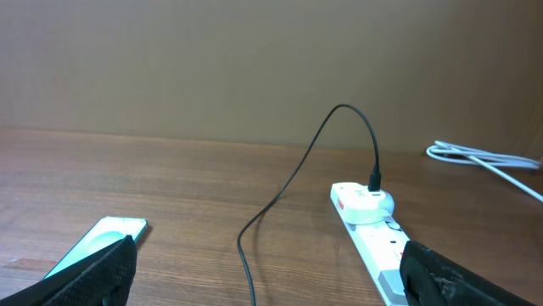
* **distance from camera to the phone (inches):** 14
* **the phone left/right of gripper:** left
